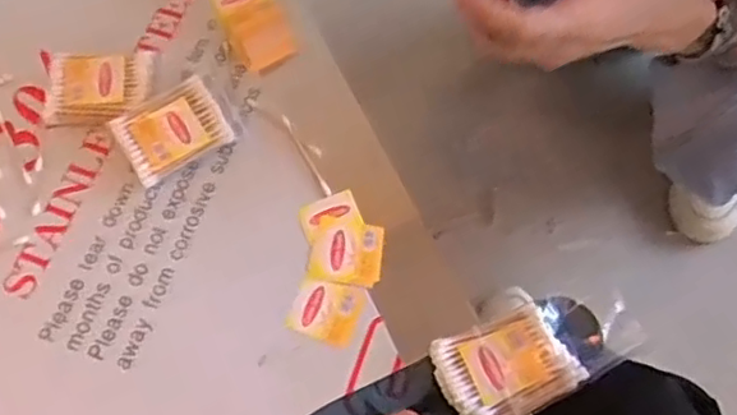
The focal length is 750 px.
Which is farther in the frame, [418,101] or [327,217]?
[418,101]

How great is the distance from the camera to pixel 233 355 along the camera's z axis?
487 millimetres

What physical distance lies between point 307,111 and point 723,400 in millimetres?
972

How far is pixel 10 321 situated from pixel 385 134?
94.7 centimetres

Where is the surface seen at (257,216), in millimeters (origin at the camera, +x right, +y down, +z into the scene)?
(-78, 6, 525)

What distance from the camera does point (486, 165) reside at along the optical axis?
1299 mm

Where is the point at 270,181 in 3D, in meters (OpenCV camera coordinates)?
(-0.070, -0.018, 0.534)

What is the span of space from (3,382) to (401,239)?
0.28 metres

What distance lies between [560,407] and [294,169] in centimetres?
24.3

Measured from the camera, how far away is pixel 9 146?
0.55 metres

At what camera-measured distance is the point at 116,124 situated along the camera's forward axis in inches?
20.78

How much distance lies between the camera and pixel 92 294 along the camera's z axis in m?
0.51

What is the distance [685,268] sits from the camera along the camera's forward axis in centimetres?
115.2

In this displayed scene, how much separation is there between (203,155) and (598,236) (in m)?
0.85

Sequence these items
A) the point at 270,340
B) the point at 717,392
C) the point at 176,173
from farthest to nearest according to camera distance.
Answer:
the point at 717,392 > the point at 176,173 > the point at 270,340

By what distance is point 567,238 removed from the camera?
126.7cm

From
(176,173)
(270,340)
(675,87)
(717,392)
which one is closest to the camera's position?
(270,340)

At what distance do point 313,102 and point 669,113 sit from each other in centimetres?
34.6

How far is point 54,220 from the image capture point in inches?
20.78

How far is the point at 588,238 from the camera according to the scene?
1.24m

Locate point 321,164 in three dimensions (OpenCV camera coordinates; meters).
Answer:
(-0.034, -0.031, 0.536)

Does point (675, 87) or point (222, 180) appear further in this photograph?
point (675, 87)

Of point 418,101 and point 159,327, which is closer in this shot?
point 159,327
